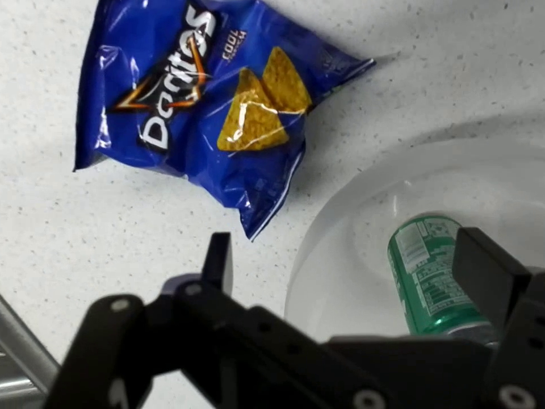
1. I need to know which is nearer the camera, the spot at pixel (x=40, y=382) or the spot at pixel (x=456, y=118). Reply in plain English.
In the comparison between the spot at pixel (x=40, y=382) and the spot at pixel (x=456, y=118), the closer to the camera is the spot at pixel (x=456, y=118).
2. I need to know which is nearer the camera, the spot at pixel (x=292, y=253) or the spot at pixel (x=237, y=138). Reply in plain English.
In the comparison between the spot at pixel (x=292, y=253) and the spot at pixel (x=237, y=138), the closer to the camera is the spot at pixel (x=237, y=138).
3. I need to know which is nearer the camera, the spot at pixel (x=240, y=182) or the spot at pixel (x=139, y=171). Reply in plain English.
In the comparison between the spot at pixel (x=240, y=182) and the spot at pixel (x=139, y=171), the closer to the camera is the spot at pixel (x=240, y=182).
4. Is the spot at pixel (x=13, y=142) less than 0.2 metres away from where the picture was taken?
nope
5. What's the straight distance from the spot at pixel (x=292, y=253) over to the spot at pixel (x=40, y=382)? Reply in plain English.
Measured point to point, the spot at pixel (x=292, y=253) and the spot at pixel (x=40, y=382) are 0.312 metres apart.
